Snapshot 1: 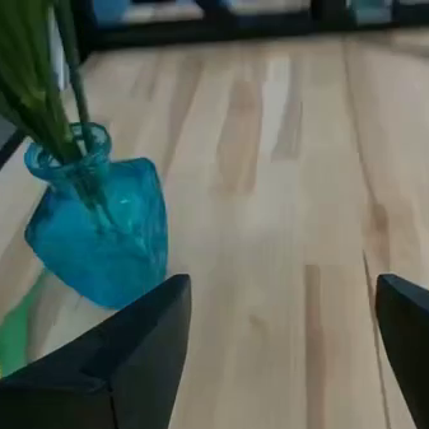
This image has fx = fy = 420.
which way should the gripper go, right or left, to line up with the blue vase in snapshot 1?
left
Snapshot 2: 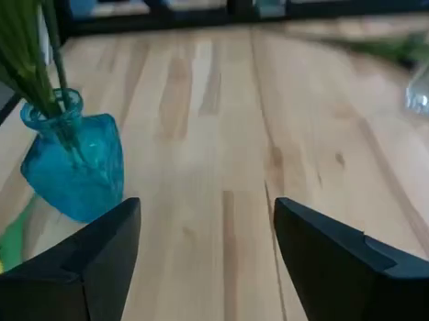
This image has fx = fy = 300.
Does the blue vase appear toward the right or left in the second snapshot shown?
left
